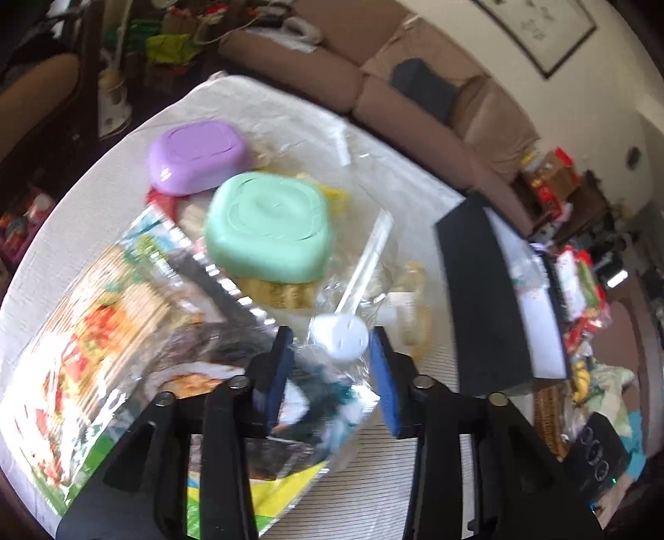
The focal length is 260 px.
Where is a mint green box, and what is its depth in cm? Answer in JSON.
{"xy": [268, 229], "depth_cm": 20.6}
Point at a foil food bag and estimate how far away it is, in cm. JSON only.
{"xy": [125, 332], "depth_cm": 11.6}
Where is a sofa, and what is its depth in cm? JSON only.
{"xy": [415, 104], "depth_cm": 102.8}
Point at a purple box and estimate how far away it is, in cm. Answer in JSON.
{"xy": [197, 156], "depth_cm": 22.7}
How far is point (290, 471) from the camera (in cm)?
11.7
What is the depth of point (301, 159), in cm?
36.1
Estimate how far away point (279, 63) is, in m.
0.698
